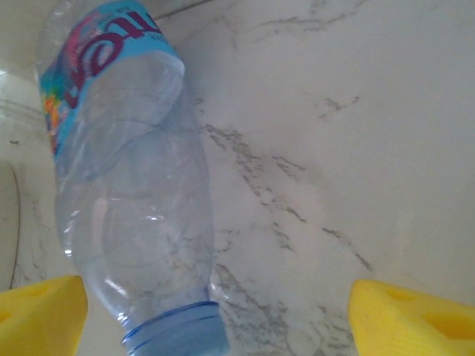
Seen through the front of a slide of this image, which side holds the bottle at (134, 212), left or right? left
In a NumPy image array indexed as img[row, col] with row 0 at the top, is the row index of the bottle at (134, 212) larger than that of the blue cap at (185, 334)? no
